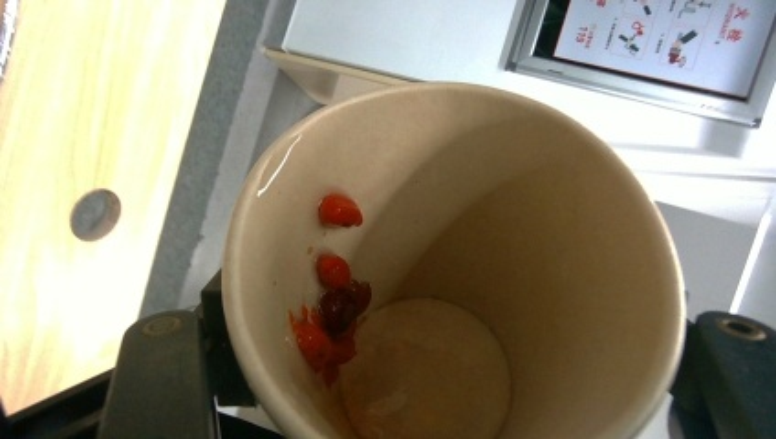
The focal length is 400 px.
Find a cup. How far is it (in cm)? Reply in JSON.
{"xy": [511, 227], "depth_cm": 11.4}
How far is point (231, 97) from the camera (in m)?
1.430
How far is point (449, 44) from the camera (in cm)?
142.2
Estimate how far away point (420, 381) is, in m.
0.134
